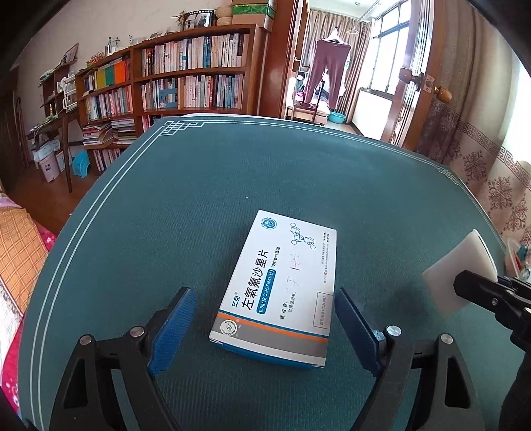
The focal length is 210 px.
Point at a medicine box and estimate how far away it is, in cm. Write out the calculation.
Location: (282, 285)
Endpoints: (231, 275), (332, 302)
Span in pixels = √((332 − 231)² + (302 − 275)²) = 105 px
Actual span ≈ 6.3 cm
Distance from the camera = focal length × actual span / span in pixels = 210 × 6.3 / 105 = 12.6 cm
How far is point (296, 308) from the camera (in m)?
0.110
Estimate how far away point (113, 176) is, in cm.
20.4
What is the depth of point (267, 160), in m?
0.250
